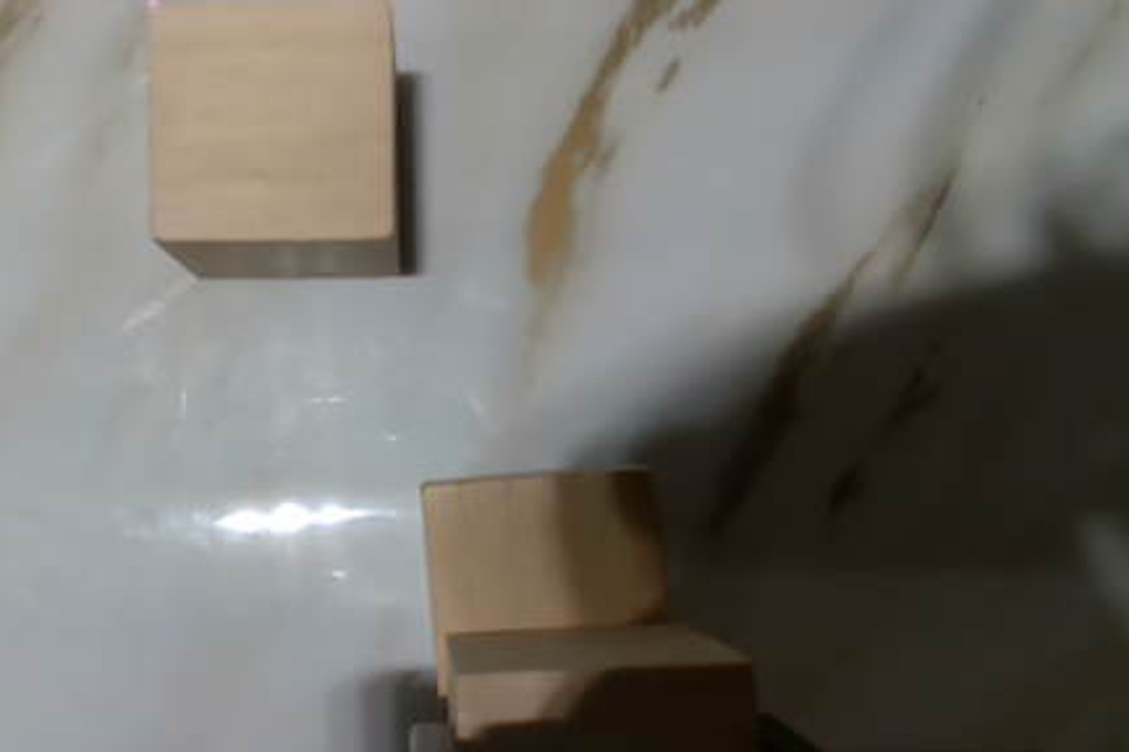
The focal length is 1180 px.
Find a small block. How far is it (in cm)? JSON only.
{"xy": [546, 559], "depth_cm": 23.7}
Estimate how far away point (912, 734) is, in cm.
28.5
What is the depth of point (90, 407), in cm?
29.1
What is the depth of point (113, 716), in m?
0.291
